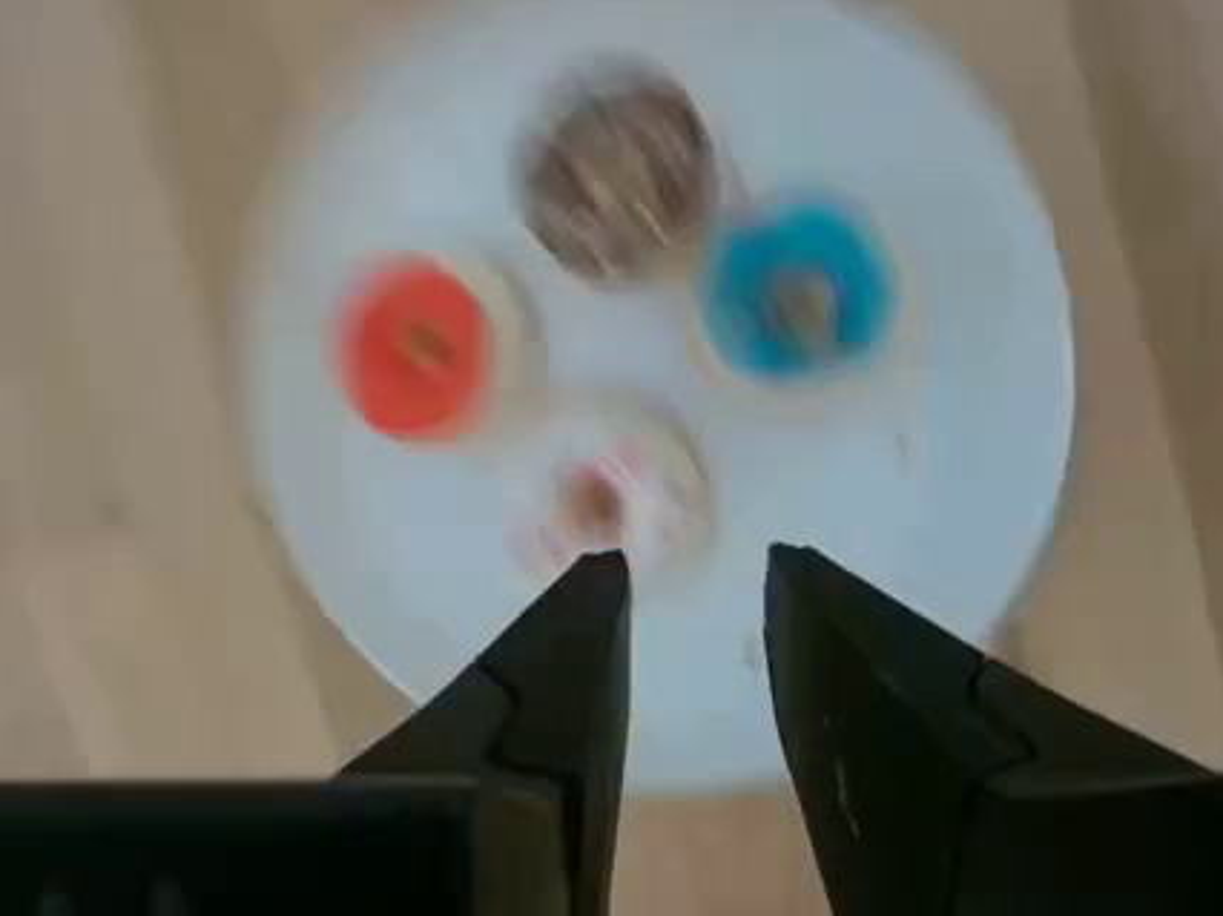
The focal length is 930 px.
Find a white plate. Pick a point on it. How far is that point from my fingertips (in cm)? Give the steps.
Where the fingertips would meet: pixel (688, 571), depth ≈ 11.0 cm
White plate: pixel (911, 483), depth ≈ 21.3 cm
Ahead = object depth - fingertip depth = 21.3 - 11.0 = 10.3 cm
Right of the fingertips ≈ 6.1 cm
Down from the fingertips ≈ -0.2 cm
Straight-line distance = √(ahead² + right² + down²) = √(10.3² + 6.1² + (-0.2)²) = 12.0 cm
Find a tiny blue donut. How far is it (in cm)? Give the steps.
Location: (796, 285)
Opposite edges: (702, 323), (887, 261)
Apparent size = √((887 - 702)² + (323 - 261)²) = 195 px
Real size ≈ 4.3 cm
Depth = focal length × real size / apparent size = 930 × 4.3 / 195 = 20.5 cm
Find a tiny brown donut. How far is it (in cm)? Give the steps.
Location: (624, 153)
Opposite edges: (620, 73), (620, 282)
Apparent size = 282 - 73 = 209 px
Real size ≈ 4.8 cm
Depth = focal length × real size / apparent size = 930 × 4.8 / 209 = 21.4 cm
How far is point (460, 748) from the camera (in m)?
0.061
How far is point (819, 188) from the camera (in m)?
0.208
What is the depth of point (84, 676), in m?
0.289
